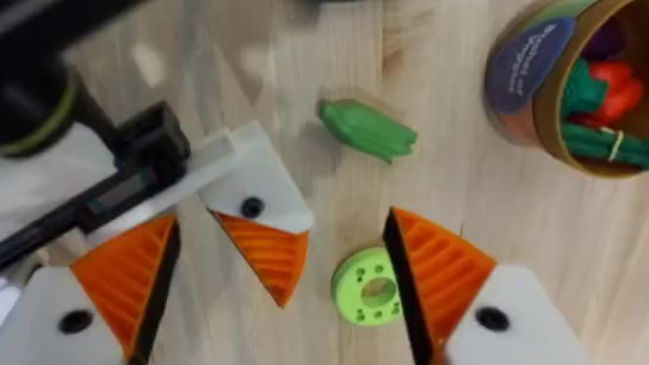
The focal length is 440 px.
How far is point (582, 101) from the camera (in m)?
0.331
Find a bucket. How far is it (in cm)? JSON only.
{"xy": [517, 72], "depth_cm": 34.2}
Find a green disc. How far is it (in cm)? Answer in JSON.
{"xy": [370, 286], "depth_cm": 46.3}
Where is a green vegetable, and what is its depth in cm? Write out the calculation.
Location: (365, 129)
Edge pixels: (319, 106), (410, 151)
Apparent span = √((410 − 319)² + (151 − 106)²) = 102 px
Actual span ≈ 9.0 cm
Depth = focal length × actual span / apparent span = 440 × 9.0 / 102 = 38.8 cm
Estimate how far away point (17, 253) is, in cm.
18.4
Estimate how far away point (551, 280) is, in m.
0.509
